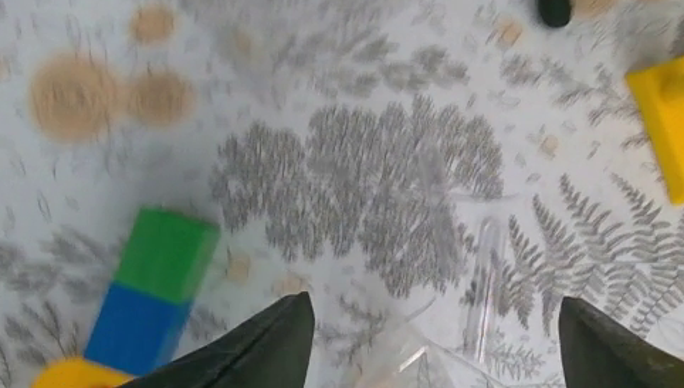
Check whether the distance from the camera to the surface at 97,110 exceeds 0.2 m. Yes.
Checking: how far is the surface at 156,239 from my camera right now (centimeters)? About 30.0 cm.
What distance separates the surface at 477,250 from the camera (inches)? About 12.7 in.
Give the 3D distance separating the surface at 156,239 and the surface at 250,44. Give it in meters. About 0.113 m.
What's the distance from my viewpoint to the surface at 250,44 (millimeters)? About 338 mm.
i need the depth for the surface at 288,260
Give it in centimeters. About 32.7 cm.
